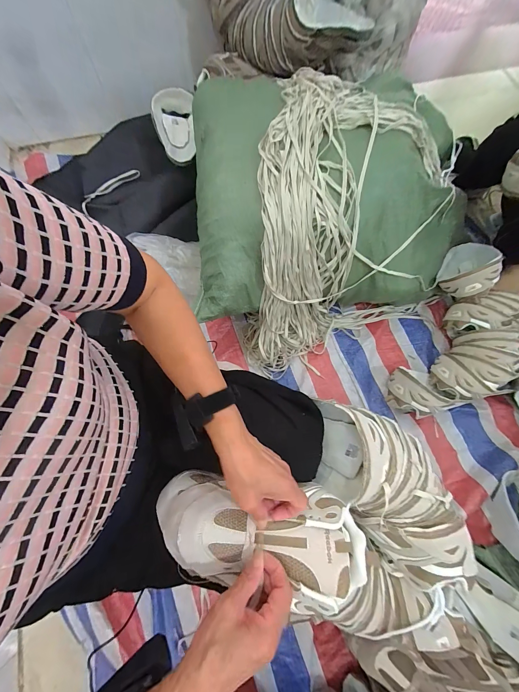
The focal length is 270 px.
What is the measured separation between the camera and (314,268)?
2.051 ft

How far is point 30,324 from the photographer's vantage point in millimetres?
179

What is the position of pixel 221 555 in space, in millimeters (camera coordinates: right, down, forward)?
(-46, 253, 329)

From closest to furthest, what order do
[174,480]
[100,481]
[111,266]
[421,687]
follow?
[111,266]
[100,481]
[174,480]
[421,687]

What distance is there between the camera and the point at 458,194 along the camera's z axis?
74.1 centimetres

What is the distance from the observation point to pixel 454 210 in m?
0.761

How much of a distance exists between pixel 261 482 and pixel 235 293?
17.46 inches

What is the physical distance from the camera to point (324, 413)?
1.691 ft

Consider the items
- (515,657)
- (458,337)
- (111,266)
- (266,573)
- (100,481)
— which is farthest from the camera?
(458,337)

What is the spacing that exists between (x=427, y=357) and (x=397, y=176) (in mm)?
523

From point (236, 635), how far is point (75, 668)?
0.670 meters

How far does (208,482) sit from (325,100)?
775 millimetres

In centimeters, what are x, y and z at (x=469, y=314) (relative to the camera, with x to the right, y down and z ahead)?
(57.5, -8.5, 74.6)

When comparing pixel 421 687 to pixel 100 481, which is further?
pixel 421 687

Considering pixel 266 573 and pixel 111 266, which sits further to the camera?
pixel 266 573

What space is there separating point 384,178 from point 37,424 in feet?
2.293

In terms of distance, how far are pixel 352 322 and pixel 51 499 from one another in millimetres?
807

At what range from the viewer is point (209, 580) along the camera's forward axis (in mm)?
351

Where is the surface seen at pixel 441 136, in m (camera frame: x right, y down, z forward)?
(0.468, -0.540, 0.702)

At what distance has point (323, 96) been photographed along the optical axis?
23.35 inches

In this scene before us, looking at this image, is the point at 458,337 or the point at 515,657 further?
the point at 458,337

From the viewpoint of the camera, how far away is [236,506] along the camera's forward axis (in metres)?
0.362

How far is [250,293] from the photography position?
663 mm
